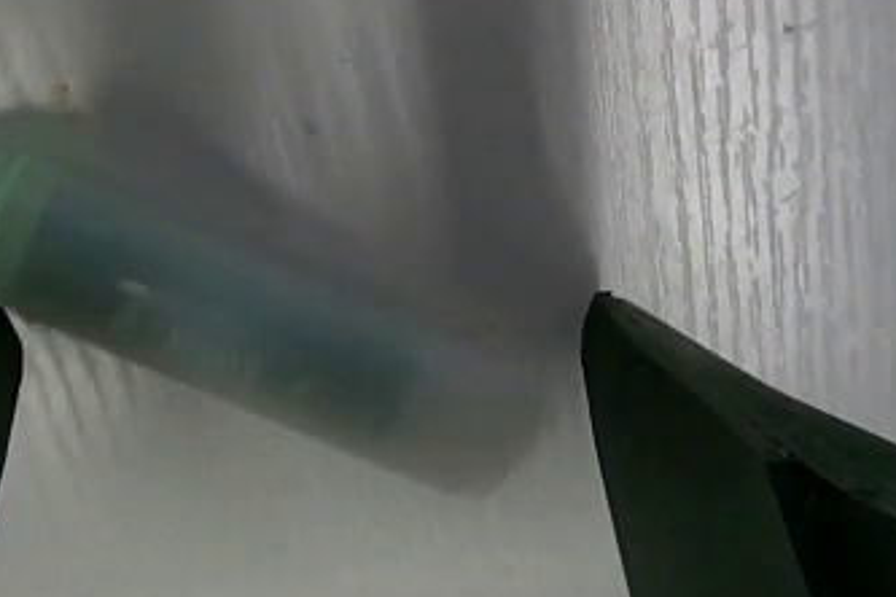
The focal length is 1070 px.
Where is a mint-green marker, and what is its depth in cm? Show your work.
Location: (57, 243)
Edge pixels: (104, 345), (165, 213)
Apparent size = √((165 − 104)² + (345 − 213)²) = 145 px
True size ≈ 2.0 cm
Depth = focal length × true size / apparent size = 1070 × 2.0 / 145 = 14.8 cm
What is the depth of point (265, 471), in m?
0.17
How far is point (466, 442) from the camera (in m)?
0.16
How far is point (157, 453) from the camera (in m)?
0.17
